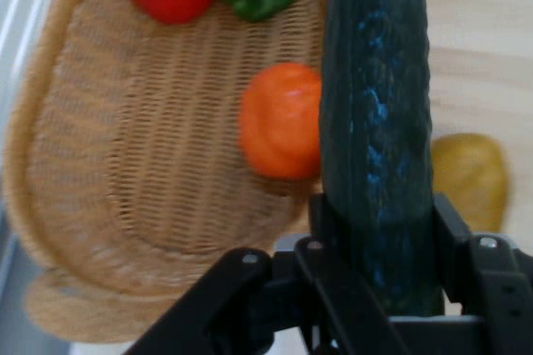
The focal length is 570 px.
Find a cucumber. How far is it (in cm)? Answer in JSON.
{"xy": [377, 173], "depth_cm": 15.4}
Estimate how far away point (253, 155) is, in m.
0.40
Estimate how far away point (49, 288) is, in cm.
37.0
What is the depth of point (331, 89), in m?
0.17
